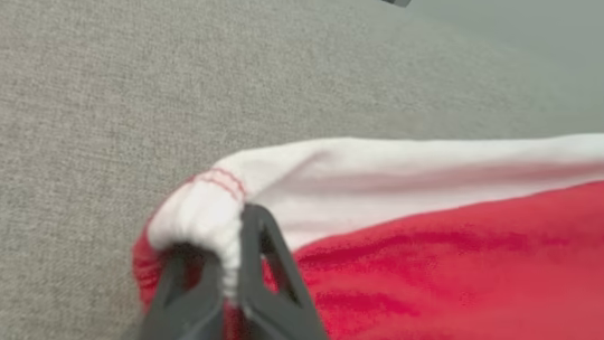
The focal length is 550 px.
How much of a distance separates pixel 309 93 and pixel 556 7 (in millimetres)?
598

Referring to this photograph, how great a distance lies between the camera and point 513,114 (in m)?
0.283

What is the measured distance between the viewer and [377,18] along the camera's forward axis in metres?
0.314

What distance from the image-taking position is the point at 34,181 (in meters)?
0.137

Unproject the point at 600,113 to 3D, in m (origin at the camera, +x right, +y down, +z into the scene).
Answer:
(0.170, -0.033, 0.333)

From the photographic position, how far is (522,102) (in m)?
0.303

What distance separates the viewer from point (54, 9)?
189 millimetres

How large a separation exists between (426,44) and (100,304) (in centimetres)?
24.2

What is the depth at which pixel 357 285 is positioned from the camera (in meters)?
0.142

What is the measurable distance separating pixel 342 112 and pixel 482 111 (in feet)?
0.290

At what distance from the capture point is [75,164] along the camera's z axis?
146 mm

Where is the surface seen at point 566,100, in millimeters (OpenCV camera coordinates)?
(153, -41, 337)

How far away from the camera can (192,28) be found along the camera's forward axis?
218 millimetres

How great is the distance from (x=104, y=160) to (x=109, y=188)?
10 mm

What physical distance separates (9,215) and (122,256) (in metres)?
0.029

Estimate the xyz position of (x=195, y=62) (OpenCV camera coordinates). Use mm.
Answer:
(-39, -40, 200)

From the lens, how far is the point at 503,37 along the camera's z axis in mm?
726
